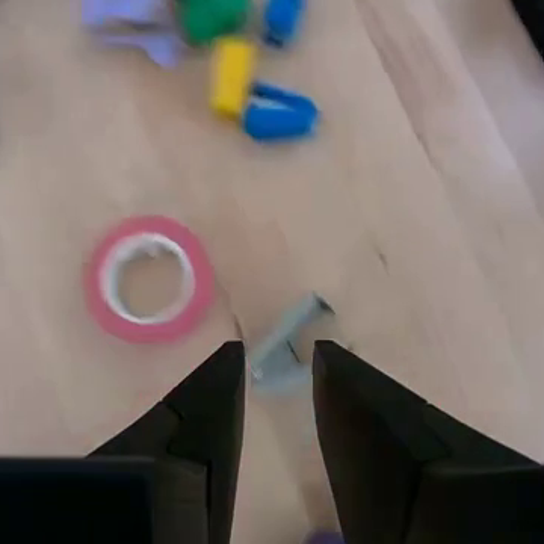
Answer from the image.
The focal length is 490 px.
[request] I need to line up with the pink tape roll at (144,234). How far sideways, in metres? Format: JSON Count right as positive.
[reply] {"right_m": -0.053}
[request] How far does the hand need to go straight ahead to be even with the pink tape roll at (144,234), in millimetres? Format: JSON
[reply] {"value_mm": 134}
